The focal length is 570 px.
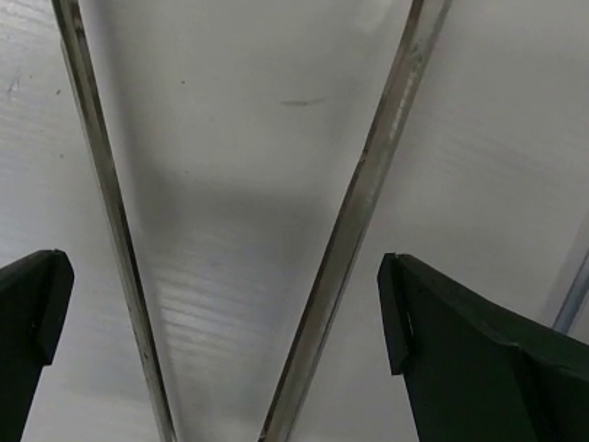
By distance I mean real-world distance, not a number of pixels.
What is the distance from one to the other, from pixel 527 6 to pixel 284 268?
4.46 inches

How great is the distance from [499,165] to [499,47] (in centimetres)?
3.9

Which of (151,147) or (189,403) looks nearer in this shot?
(151,147)

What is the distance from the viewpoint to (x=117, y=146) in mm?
169

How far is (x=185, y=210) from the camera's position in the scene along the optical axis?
0.591 ft

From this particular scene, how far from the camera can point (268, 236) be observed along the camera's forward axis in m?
0.188

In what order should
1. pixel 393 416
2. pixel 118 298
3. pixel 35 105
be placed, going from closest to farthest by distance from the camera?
pixel 35 105 → pixel 118 298 → pixel 393 416

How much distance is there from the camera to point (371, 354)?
0.210 metres

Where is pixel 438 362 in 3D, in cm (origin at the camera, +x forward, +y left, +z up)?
(11.7, -2.8, -2.8)

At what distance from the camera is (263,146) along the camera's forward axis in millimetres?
179

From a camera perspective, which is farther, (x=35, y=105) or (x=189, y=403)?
(x=189, y=403)

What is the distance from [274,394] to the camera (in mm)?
207

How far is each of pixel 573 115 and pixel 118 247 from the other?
156 millimetres

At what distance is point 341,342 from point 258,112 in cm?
8.7

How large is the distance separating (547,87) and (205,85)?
0.111 m

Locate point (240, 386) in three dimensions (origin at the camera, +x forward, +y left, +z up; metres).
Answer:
(0.204, 0.019, -0.058)

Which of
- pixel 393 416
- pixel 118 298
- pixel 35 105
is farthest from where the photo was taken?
pixel 393 416

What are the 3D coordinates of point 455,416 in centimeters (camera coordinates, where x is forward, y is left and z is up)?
(10.7, -2.9, -3.5)

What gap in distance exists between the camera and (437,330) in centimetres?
11.7

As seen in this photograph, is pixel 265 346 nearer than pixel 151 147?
No

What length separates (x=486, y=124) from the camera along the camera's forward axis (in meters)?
0.191

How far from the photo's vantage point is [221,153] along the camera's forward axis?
0.579 feet
